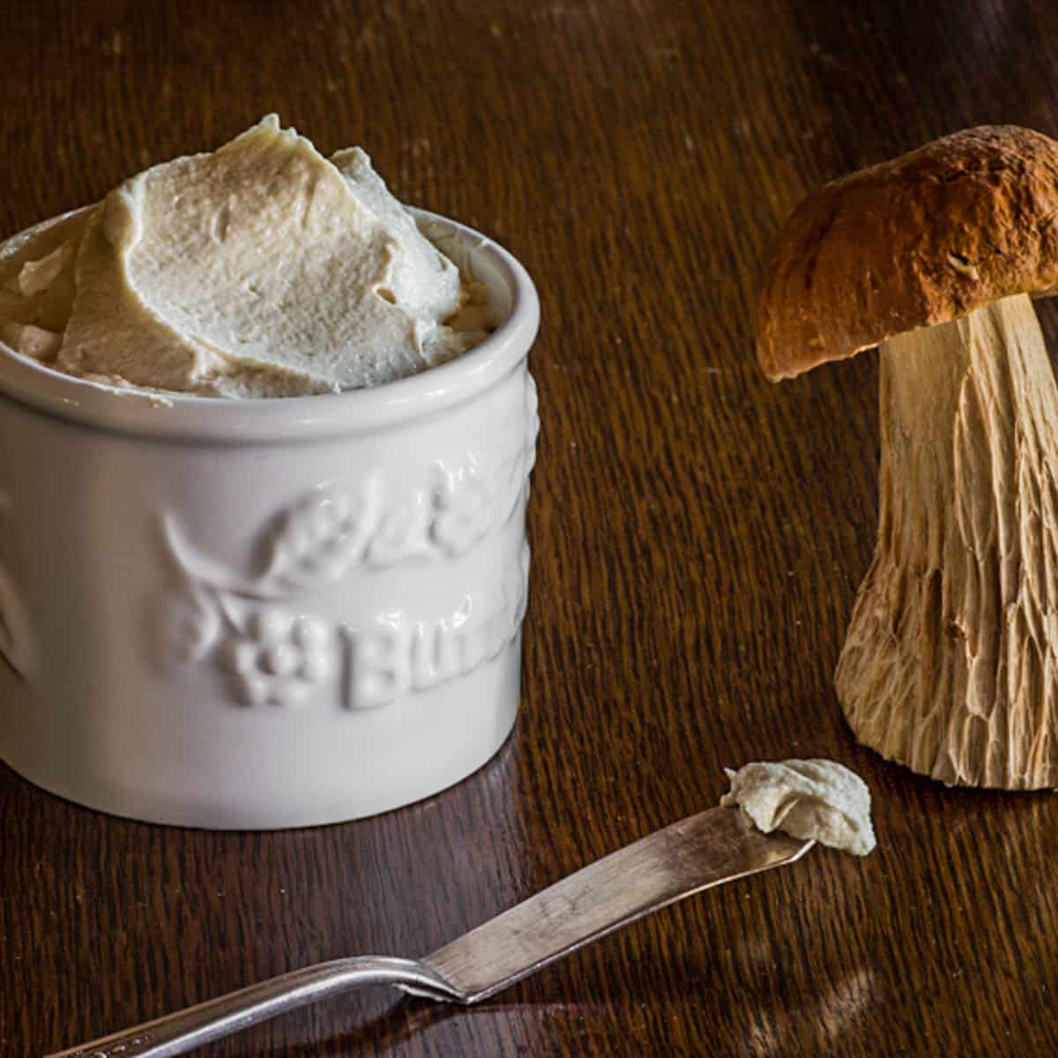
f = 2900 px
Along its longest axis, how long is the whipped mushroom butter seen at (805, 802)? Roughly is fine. approximately 25mm
